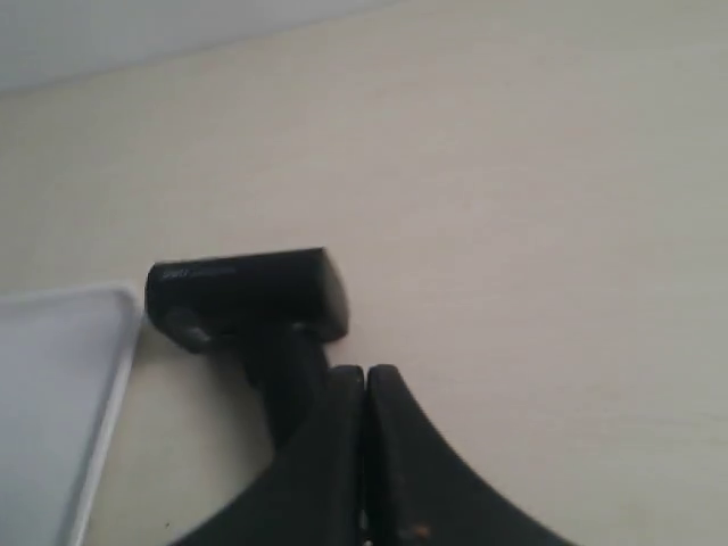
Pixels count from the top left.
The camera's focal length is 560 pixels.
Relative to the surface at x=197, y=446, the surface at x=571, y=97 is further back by 0.101 metres.
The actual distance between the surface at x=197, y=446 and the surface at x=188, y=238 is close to 0.157 metres.
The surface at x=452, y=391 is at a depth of 0.287 metres.
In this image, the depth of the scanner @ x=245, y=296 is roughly 0.283 metres.
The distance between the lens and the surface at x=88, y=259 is 0.414 metres.
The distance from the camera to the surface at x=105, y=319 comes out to 0.373 metres.
